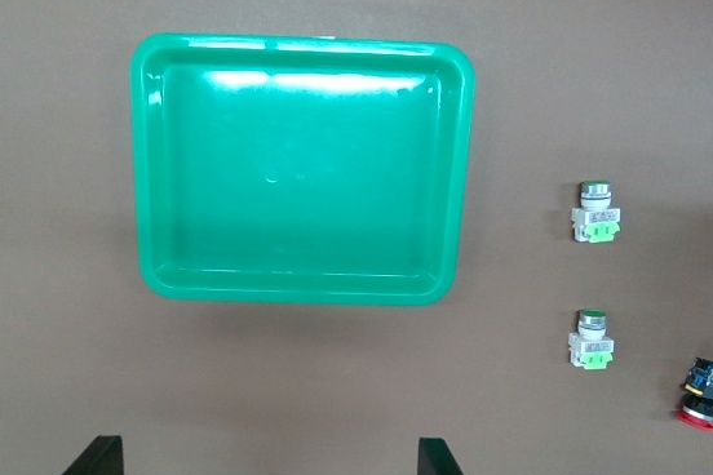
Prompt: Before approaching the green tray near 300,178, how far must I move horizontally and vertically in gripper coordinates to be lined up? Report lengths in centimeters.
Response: Right by 0.6 cm; up by 11.5 cm.

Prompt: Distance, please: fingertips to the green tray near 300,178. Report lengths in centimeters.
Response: 39.4 cm.

